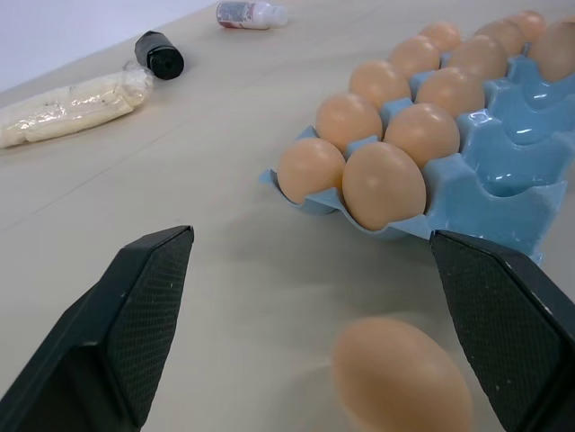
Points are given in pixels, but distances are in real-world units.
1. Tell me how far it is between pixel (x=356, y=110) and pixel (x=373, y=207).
About 0.072 metres.
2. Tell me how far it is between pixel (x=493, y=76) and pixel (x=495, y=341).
About 0.237 metres.
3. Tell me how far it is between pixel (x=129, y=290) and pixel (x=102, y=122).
About 0.388 metres.
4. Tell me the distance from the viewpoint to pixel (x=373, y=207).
About 0.168 metres.
